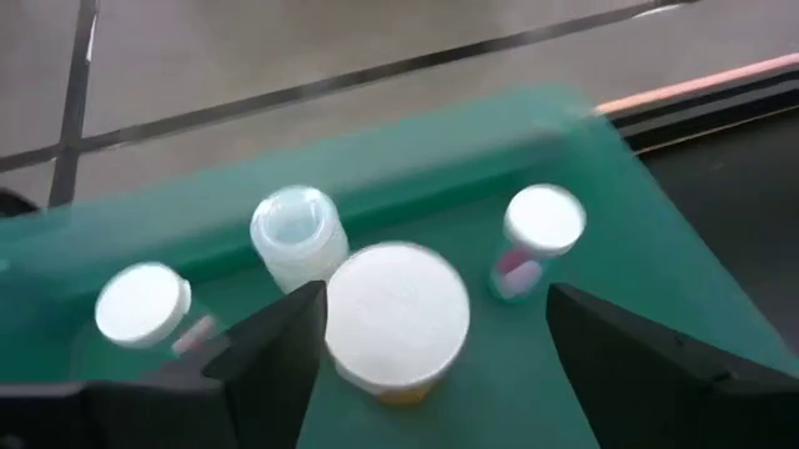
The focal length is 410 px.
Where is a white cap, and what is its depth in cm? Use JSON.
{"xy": [397, 317], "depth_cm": 12.5}
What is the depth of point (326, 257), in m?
0.14
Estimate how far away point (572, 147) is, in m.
0.17
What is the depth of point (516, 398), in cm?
16.8
